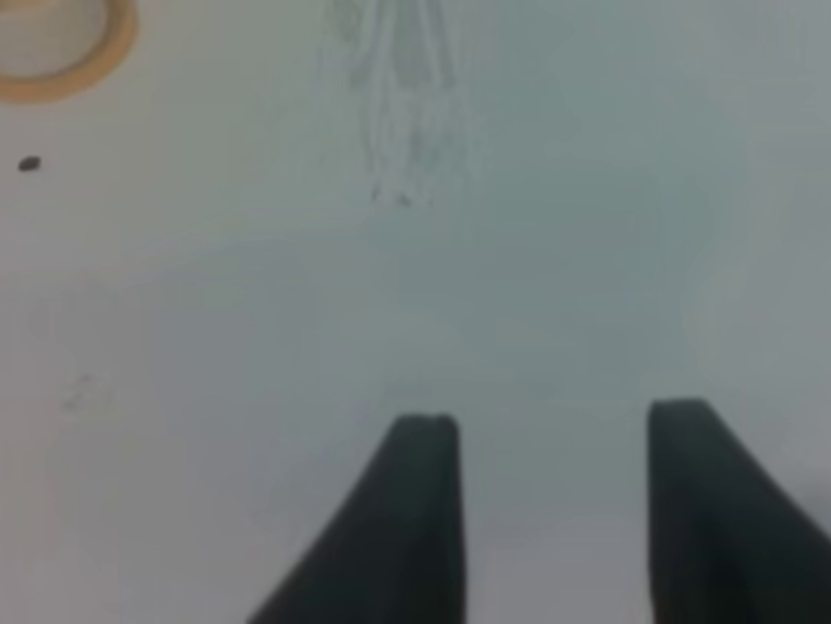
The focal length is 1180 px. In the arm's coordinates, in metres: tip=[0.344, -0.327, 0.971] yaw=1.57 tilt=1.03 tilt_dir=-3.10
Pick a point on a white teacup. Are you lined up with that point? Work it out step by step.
White teacup: at (49, 0)
Where the gripper would land, going straight down: below the picture
Offset right in the picture ≈ -0.182 m
Offset up in the picture ≈ 0.267 m
Picture right, in the arm's axes = (cos(yaw), sin(yaw)) = (cos(1.57), sin(1.57)) = (0.001, 1.000)
Picture up, in the arm's axes = (-sin(yaw), cos(yaw)) = (-1.000, 0.001)
Move = offset right * picture right + offset up * picture up = -0.182 * (0.001, 1.000) + 0.267 * (-1.000, 0.001) = (-0.267, -0.182) m
New position = tip + move = (0.344, -0.327) + (-0.267, -0.182) = (0.077, -0.509) m
Length of the move = sqrt((-0.267)^2 + (-0.182)^2) = 0.323 m
Lined up (within 0.02 m)? 0.323 >= 0.02, so no
